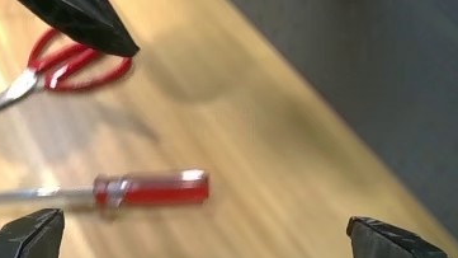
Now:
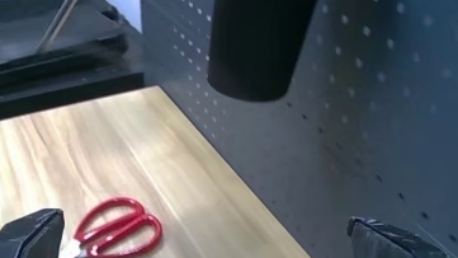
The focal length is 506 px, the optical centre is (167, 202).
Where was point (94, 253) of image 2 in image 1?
[53, 84]
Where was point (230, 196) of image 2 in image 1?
[208, 12]
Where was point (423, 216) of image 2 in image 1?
out of view
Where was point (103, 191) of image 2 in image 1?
hidden
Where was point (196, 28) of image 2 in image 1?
out of view
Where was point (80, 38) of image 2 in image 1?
out of view
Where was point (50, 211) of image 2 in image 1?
on the gripper
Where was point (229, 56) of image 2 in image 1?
out of view
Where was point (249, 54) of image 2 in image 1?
out of view
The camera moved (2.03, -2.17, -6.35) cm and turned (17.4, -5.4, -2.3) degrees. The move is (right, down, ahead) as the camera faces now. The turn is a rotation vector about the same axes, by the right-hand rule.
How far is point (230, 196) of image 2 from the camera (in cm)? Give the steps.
Same point in image 1: (208, 12)
Lens distortion: small
With the camera's turn undone = (208, 12) rotated by (-17.4, 5.4, 2.3) degrees = (257, 175)
Disparity in x = 257 − 230 = 27 px
Pixels from centre = 257 − 167 = 90 px
Depth = (focal length × move right − pixels from centre × move ahead) ÷ disparity = (506 × 2.03 − 90 × (-6.35)) ÷ 27 = (1027.18 − (-571.5)) ÷ 27 = 1598.68 ÷ 27 = 59.2 cm
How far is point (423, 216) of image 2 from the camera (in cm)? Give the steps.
Same point in image 1: out of view, so can't triangulate
Depth by eye ≈ 35.9 cm
